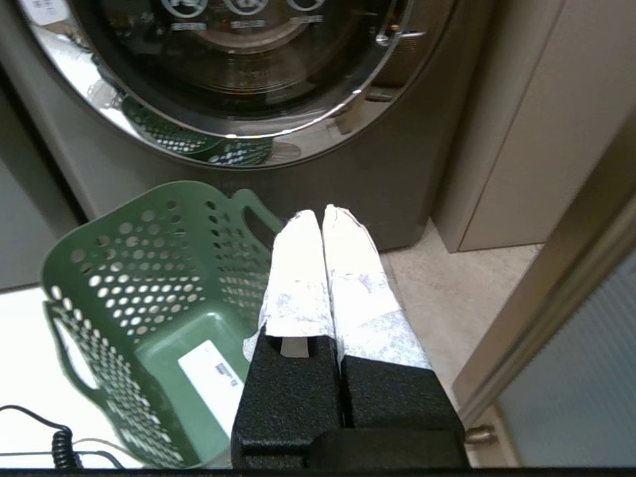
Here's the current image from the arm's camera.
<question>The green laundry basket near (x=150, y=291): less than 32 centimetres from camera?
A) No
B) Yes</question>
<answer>A) No</answer>
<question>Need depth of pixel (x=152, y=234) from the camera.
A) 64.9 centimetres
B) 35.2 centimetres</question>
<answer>A) 64.9 centimetres</answer>
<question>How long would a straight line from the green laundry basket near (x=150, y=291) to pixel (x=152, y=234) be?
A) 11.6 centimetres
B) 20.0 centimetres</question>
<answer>A) 11.6 centimetres</answer>
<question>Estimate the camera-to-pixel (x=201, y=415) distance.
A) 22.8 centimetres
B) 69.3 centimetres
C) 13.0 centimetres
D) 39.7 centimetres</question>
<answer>B) 69.3 centimetres</answer>
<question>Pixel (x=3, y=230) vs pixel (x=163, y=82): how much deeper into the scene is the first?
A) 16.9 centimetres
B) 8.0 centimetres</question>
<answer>A) 16.9 centimetres</answer>
